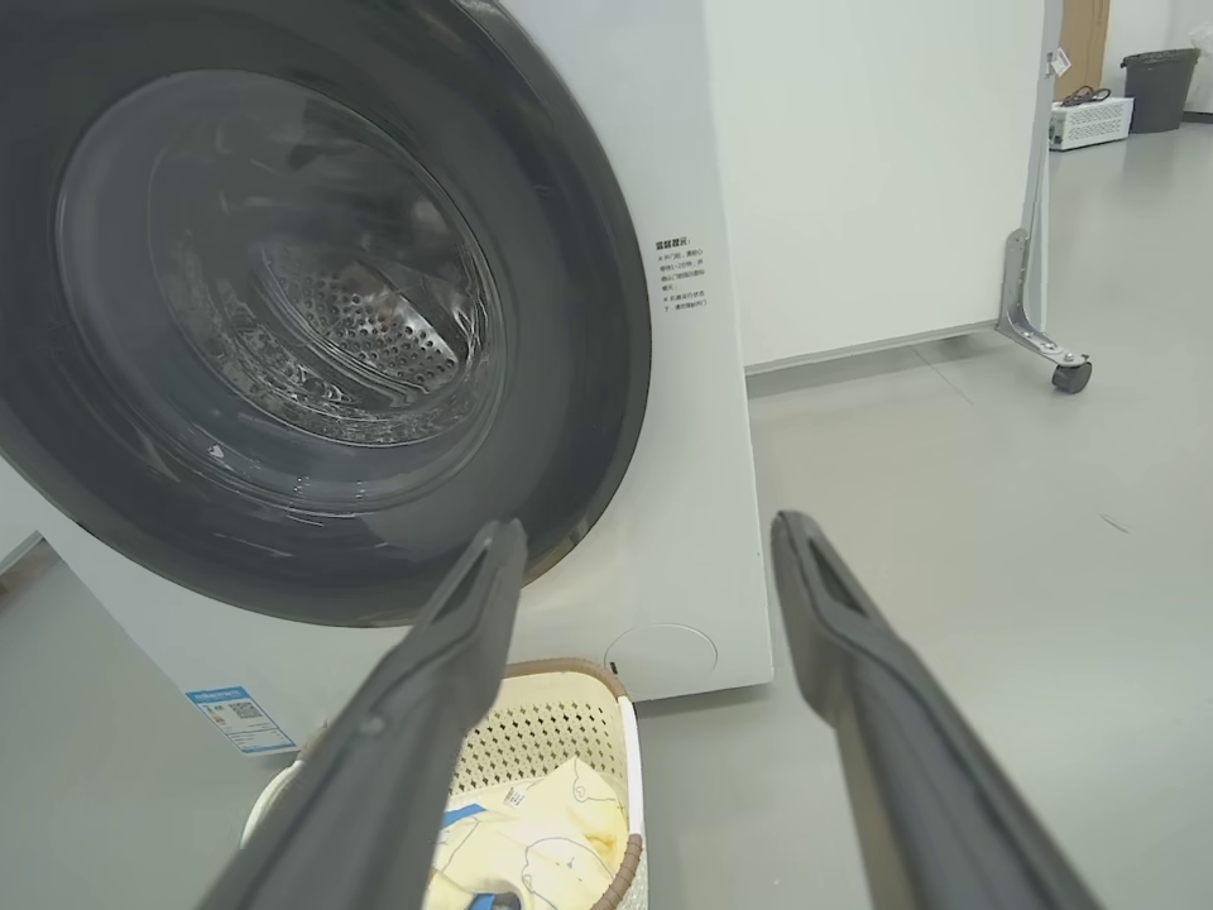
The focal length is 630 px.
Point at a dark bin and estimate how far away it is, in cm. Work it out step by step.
Pixel: (1164, 67)
Endpoints: (1125, 94), (1188, 88)
Size in the image = √((1188 - 1125)² + (94 - 88)²) = 63 px
Physical size ≈ 26.4 cm
Distance = focal length · physical size / size in the image = 630 · 26.4 / 63 = 264.0 cm
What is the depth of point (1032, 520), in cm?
79.4
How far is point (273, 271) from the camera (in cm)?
43.9
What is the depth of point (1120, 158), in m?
2.198
